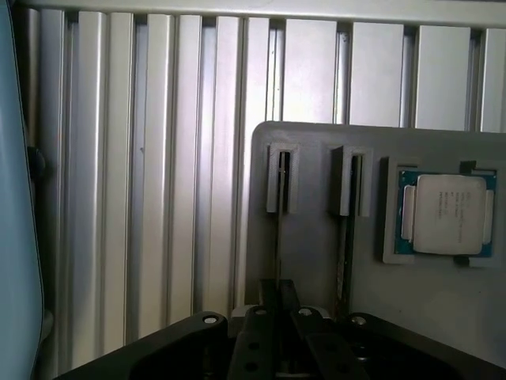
Width-wise, the processor chip at (x=444, y=214) comes in at 3.8 centimetres.
From where the picture was taken, the ram at (x=278, y=229) is about 17.0 centimetres away.
The camera sees the processor chip at (x=444, y=214) at a depth of 16.3 centimetres.
